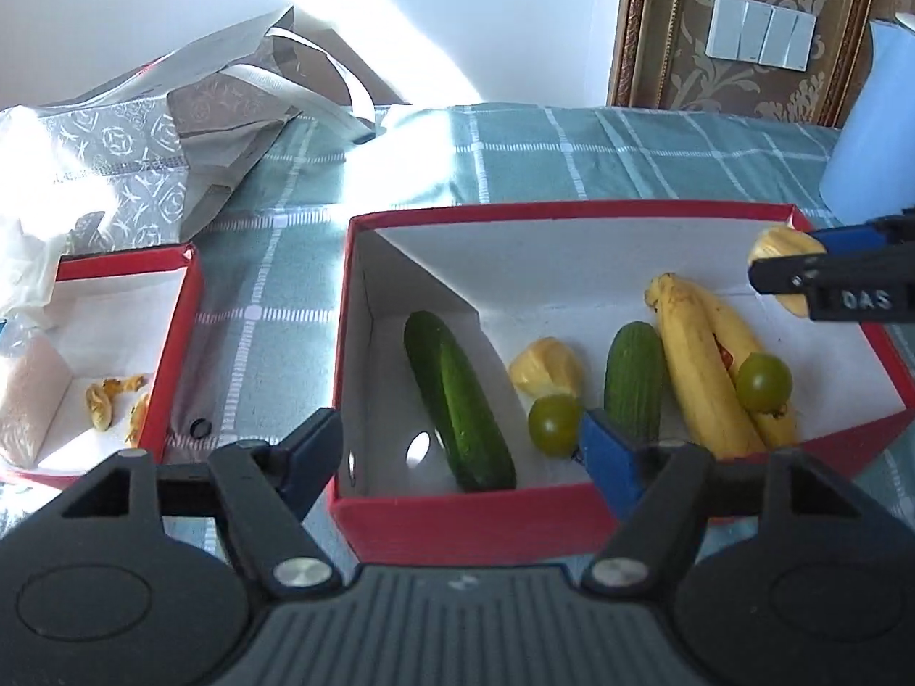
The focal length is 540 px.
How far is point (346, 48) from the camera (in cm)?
68.5
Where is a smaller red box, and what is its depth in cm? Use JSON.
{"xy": [183, 320], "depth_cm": 34.3}
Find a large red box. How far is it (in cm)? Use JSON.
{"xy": [552, 215], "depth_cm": 32.5}
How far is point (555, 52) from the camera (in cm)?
70.4
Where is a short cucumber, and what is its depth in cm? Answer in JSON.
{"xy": [636, 378], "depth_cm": 29.9}
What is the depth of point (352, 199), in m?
0.468
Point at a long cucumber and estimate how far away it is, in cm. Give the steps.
Location: (458, 407)
Edges: (429, 415), (482, 392)
Span in pixels = √((482 - 429)² + (415 - 392)²) = 58 px
True span ≈ 3.3 cm
Depth = focal length · true span / span in pixels = 540 · 3.3 / 58 = 30.7 cm
